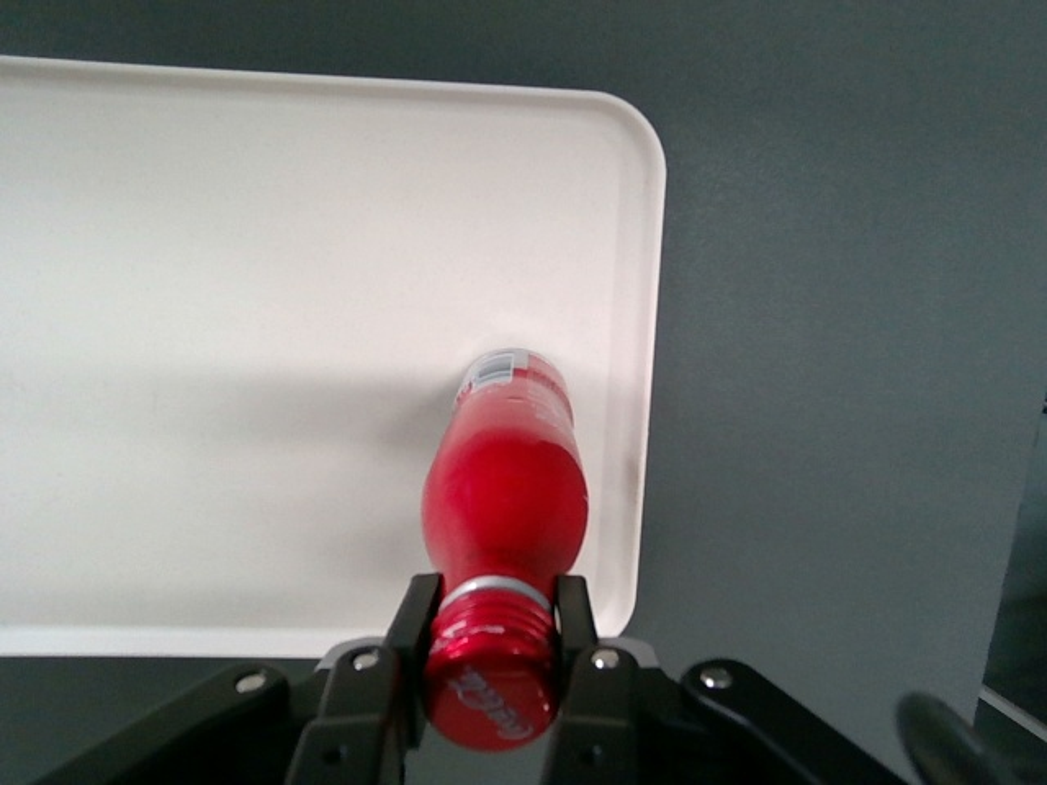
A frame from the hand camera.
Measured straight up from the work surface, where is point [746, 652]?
0.0 centimeters
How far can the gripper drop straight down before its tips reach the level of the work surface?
14.8 centimeters
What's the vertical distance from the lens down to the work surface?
29.1 centimeters
